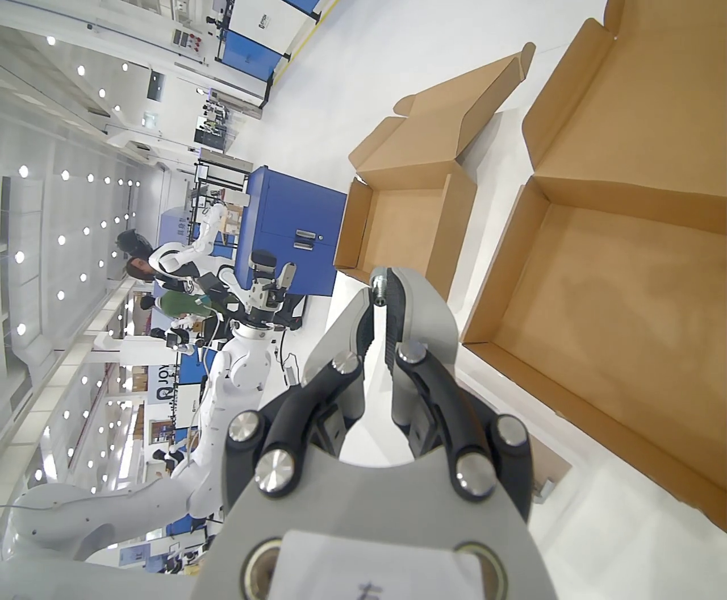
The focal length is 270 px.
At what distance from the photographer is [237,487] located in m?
0.060

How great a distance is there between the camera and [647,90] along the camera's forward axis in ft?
0.805

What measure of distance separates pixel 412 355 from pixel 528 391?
0.267 meters

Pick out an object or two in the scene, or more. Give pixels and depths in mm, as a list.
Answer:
- small threaded screw [378,285]: 125 mm

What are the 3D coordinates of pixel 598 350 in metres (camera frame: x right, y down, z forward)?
(0.244, 0.070, 0.289)

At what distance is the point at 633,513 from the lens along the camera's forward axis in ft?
0.805

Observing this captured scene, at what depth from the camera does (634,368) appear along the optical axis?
10.36 inches

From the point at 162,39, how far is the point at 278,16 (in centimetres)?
216.8

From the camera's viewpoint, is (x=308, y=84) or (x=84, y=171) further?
(x=84, y=171)

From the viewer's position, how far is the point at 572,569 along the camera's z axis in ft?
0.912

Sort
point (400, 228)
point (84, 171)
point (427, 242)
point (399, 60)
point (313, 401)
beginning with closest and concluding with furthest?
point (313, 401)
point (427, 242)
point (400, 228)
point (399, 60)
point (84, 171)

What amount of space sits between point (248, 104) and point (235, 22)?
1.571 m

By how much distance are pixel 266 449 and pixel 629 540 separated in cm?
40.0

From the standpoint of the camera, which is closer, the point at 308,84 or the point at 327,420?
the point at 327,420

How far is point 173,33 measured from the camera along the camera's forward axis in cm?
420.5

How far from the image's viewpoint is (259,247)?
1302mm

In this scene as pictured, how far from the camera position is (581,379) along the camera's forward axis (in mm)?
298

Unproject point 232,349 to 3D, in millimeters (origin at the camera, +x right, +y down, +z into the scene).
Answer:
(-283, 131, 543)
